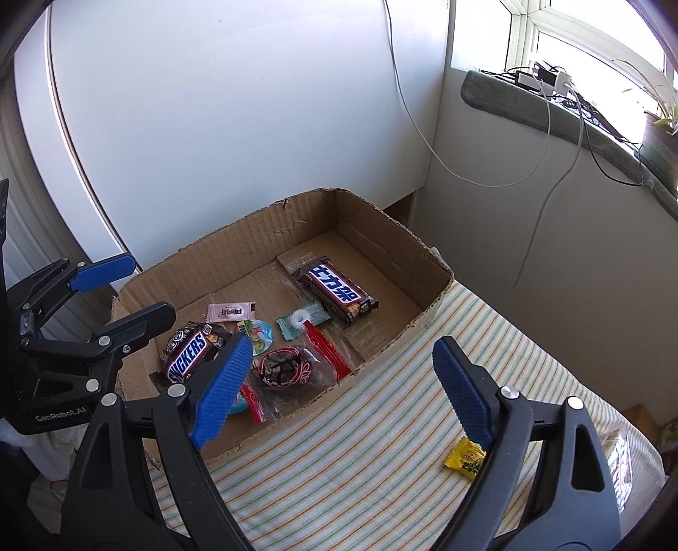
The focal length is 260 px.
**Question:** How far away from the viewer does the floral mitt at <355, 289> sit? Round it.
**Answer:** I'd need a view that shows the floral mitt, and this one doesn't.

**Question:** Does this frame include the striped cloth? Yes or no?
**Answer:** Yes.

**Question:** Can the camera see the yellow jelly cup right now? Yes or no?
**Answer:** No.

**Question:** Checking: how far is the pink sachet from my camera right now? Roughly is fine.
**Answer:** Roughly 228 mm.

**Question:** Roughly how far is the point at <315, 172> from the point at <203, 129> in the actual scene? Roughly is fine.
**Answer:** I get 183 mm.

